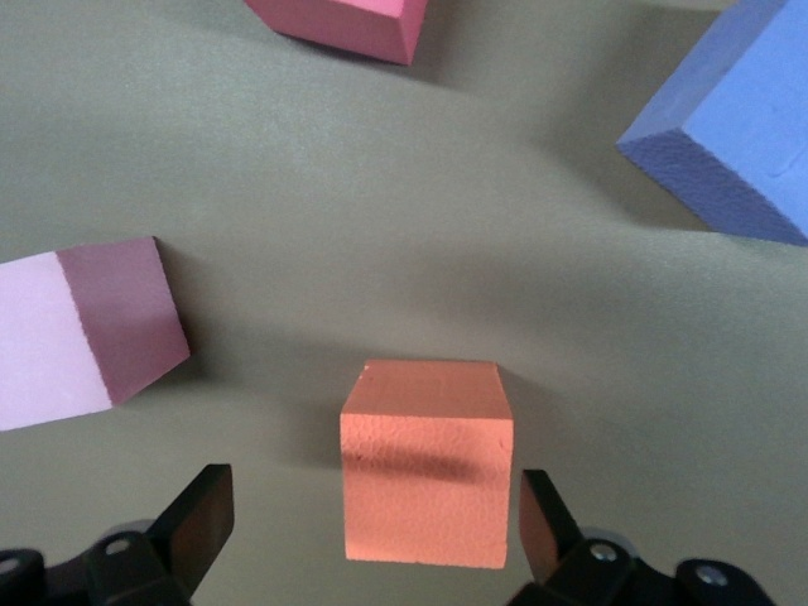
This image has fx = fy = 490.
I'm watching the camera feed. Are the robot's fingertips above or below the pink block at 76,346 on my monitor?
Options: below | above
below
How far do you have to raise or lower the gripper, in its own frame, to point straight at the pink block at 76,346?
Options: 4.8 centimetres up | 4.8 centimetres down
4.8 centimetres up
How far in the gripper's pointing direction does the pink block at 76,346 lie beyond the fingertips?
1.1 centimetres
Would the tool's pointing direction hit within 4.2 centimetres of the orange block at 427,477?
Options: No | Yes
Yes
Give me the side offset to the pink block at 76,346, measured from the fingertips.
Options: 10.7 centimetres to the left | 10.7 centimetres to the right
10.7 centimetres to the left
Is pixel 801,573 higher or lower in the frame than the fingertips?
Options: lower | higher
lower
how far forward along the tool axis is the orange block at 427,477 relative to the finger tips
0.7 centimetres
